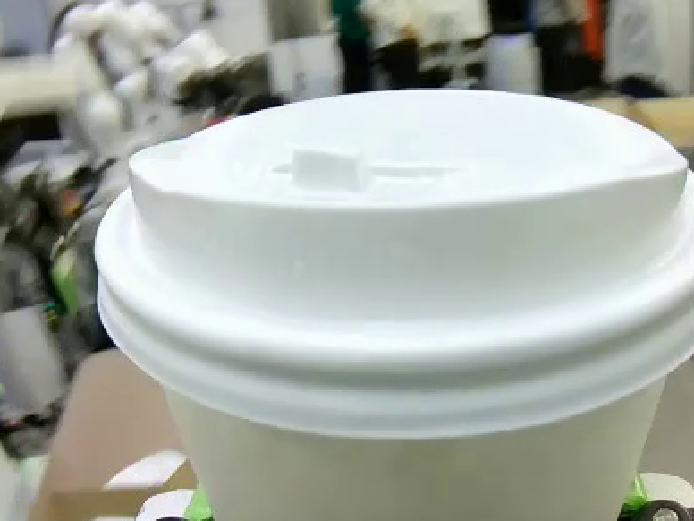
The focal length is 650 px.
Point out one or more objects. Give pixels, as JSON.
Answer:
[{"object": "white lidded paper cup", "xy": [408, 317]}]

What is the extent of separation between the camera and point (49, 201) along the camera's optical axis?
1.405 feet

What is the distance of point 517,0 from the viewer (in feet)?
21.354

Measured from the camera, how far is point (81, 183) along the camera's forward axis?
2.519 m

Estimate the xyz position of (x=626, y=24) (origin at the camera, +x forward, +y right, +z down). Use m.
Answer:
(3.274, 1.562, -1.341)

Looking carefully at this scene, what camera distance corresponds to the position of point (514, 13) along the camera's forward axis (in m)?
6.556

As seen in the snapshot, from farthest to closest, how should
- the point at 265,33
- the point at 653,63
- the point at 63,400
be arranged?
1. the point at 265,33
2. the point at 653,63
3. the point at 63,400

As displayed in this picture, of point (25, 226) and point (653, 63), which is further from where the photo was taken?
point (653, 63)

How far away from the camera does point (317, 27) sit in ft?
20.306

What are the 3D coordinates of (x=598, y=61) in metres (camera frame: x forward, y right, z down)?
(5.361, 2.235, -1.792)

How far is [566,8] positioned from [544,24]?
24.4cm

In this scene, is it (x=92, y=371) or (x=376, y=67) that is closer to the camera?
(x=92, y=371)

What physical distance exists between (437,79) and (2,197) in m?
5.049

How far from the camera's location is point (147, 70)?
7.528 ft

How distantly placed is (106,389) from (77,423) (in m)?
0.082

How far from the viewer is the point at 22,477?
89.9cm

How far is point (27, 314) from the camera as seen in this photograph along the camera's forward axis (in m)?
2.242

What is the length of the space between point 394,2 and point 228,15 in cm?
248.8
